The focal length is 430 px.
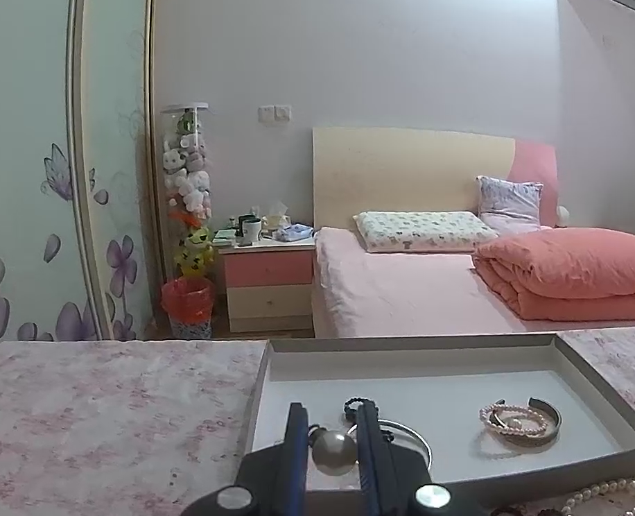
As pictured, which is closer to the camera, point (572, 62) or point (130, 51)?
point (130, 51)

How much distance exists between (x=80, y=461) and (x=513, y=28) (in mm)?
2827

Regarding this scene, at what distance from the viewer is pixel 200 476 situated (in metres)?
0.28

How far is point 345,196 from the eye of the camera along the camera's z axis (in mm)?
2296

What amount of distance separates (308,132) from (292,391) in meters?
2.05

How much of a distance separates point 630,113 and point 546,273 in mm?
2183

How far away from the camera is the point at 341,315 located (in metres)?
1.36

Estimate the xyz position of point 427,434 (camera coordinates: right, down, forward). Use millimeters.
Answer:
(92, 146, 325)

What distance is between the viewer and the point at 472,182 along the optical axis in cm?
231.1

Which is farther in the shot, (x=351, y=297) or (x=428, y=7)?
(x=428, y=7)

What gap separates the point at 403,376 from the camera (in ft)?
1.35

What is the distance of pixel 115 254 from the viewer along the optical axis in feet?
5.67

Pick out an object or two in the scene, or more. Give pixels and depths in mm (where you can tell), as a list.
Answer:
- large pearl pendant [334,454]: 113 mm
- grey tray [622,403]: 295 mm
- white pearl strand [612,501]
- pink floral cloth [55,449]: 293 mm

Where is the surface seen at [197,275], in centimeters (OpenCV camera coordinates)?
(-62.8, 8.4, 218.1)

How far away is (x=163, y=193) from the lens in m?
2.23

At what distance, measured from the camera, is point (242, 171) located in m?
2.30

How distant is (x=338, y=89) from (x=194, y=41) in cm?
85.2

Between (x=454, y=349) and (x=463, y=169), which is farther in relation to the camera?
(x=463, y=169)
